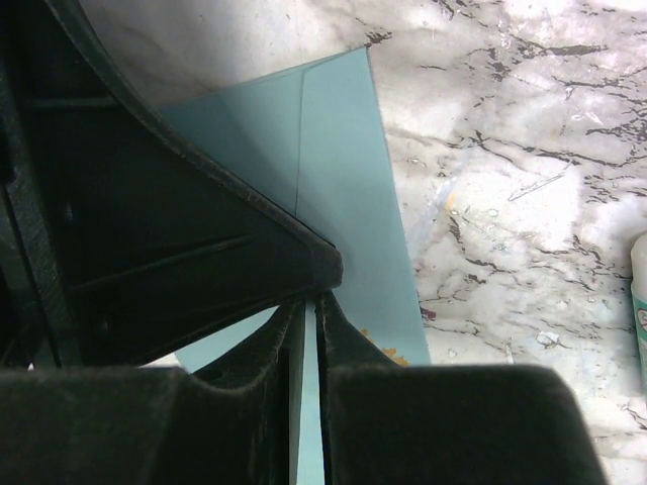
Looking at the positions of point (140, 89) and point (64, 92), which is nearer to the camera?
point (64, 92)

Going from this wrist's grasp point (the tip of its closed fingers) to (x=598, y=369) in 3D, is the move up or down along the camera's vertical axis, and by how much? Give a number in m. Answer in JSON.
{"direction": "down", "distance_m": 0.028}

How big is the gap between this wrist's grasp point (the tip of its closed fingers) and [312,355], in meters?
0.033

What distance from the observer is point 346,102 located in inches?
4.60

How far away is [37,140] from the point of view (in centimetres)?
8.0

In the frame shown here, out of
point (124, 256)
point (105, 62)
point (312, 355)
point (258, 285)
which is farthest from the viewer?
point (312, 355)

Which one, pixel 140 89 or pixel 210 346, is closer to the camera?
pixel 140 89

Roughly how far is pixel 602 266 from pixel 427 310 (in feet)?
0.196

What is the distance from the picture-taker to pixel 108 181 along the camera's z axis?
93 millimetres

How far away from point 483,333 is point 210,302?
10.2 centimetres

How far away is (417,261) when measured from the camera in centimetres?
14.0

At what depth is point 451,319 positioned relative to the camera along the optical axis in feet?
0.491

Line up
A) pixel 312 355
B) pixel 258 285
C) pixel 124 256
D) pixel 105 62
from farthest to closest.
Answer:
1. pixel 312 355
2. pixel 258 285
3. pixel 124 256
4. pixel 105 62

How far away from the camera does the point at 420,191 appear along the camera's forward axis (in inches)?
5.01

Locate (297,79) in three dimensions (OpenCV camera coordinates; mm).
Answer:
(-8, -49, 116)

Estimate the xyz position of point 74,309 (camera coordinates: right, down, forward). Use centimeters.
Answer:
(-5.8, 1.5, 9.0)

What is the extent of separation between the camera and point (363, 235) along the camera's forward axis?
0.447 feet

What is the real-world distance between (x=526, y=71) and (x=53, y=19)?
0.112m

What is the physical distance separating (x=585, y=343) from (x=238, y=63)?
155 millimetres

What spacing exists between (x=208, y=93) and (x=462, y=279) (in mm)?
105

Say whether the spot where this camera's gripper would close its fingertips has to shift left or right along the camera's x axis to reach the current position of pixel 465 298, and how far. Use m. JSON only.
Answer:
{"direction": "right", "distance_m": 0.057}

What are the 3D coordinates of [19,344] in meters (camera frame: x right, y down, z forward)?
(-0.067, 0.021, 0.085)

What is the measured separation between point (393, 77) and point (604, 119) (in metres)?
0.060

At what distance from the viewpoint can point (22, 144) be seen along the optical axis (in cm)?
7.5

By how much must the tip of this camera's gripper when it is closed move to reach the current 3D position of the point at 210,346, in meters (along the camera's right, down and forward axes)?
(-0.044, 0.024, 0.023)

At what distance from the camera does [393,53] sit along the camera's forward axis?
0.109 meters

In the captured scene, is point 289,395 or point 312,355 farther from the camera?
point 312,355
